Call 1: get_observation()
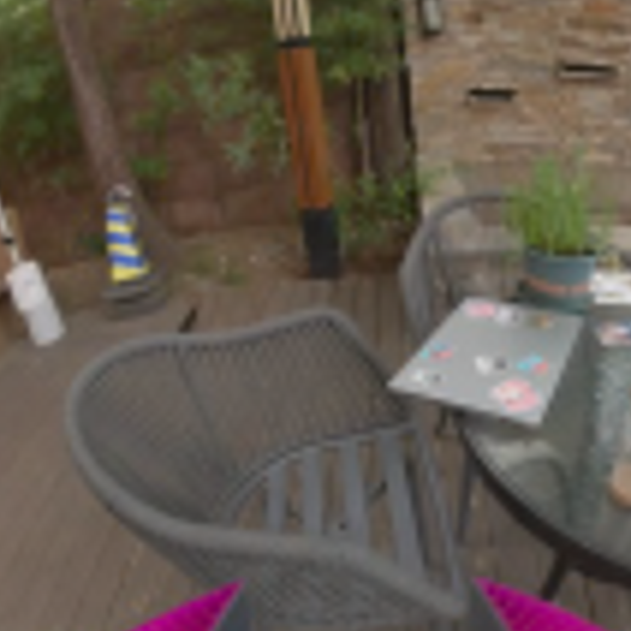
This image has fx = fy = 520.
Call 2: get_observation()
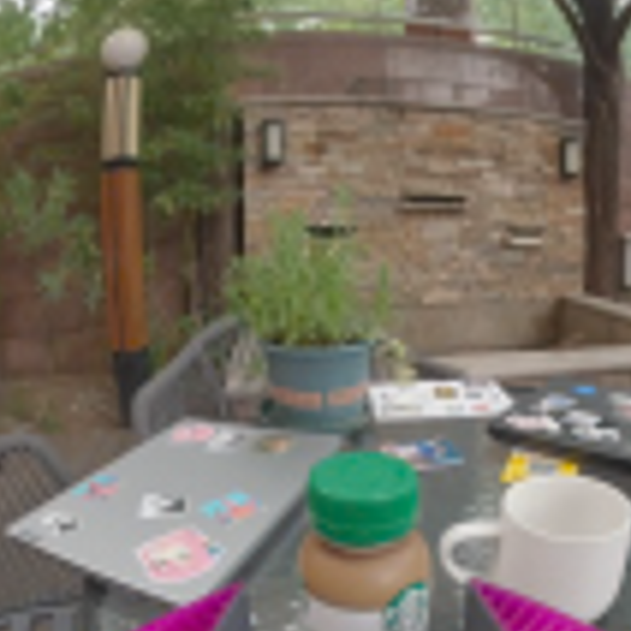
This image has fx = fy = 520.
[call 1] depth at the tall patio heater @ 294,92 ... 2.6 m.
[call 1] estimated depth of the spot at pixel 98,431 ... 0.8 m.
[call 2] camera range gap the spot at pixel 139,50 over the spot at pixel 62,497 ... 1.9 m.
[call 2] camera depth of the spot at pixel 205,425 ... 0.6 m.
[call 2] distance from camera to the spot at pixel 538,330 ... 4.0 m.
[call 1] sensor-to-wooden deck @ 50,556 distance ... 1.4 m.
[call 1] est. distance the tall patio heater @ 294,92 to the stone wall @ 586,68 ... 2.3 m.
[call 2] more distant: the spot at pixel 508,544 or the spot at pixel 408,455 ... The spot at pixel 408,455.
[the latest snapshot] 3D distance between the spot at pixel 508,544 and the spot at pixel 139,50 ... 2.8 m.
